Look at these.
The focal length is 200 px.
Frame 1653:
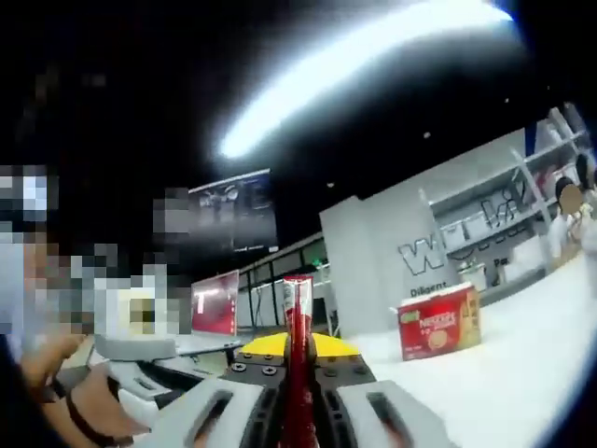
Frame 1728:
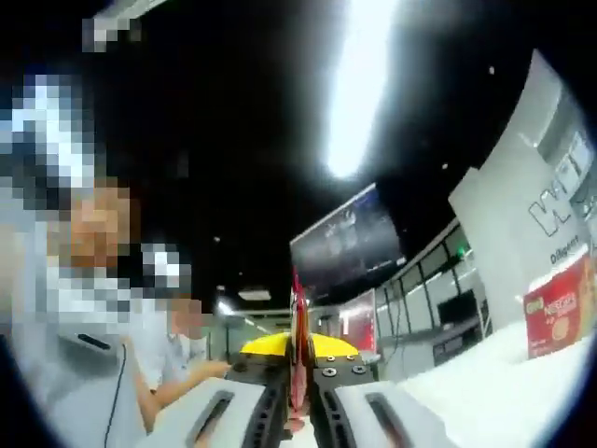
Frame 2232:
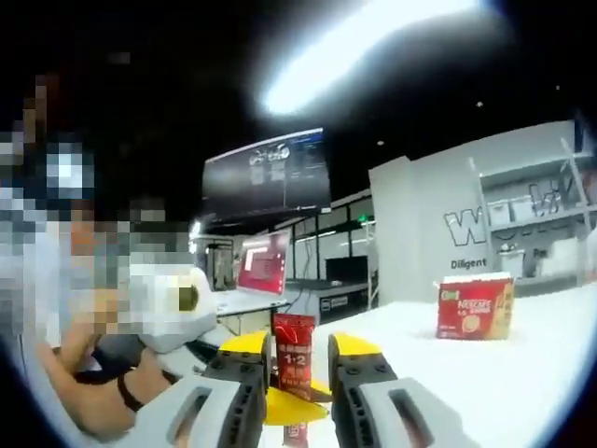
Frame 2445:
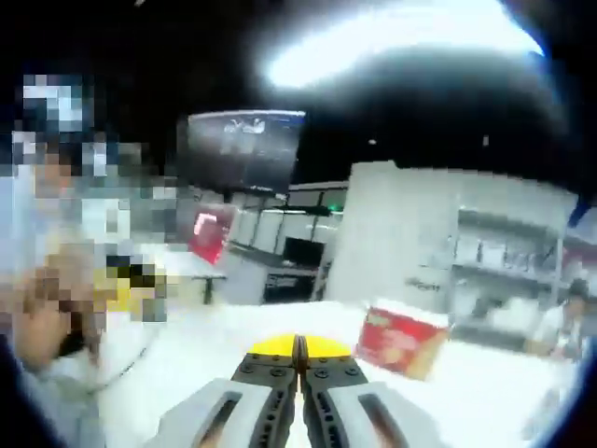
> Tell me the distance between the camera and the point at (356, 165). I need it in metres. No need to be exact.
2.9
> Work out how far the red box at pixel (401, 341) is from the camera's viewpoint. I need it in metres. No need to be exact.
0.4
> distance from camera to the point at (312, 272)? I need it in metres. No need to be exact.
2.7
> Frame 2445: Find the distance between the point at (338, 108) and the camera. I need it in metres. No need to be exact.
1.8
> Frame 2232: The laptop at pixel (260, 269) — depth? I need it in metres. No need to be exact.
0.8
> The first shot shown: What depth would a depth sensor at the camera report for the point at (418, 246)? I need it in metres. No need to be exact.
2.3
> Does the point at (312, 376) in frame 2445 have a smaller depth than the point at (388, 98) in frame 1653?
yes
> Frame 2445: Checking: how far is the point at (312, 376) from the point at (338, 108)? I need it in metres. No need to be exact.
2.4
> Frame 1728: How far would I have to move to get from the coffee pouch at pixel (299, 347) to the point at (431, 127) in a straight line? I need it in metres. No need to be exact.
2.4
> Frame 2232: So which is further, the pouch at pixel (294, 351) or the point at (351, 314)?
point at (351, 314)
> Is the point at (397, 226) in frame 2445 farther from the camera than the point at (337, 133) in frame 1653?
yes
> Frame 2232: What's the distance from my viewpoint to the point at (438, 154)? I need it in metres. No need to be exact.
2.1
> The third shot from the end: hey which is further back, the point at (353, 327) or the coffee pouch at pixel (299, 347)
point at (353, 327)
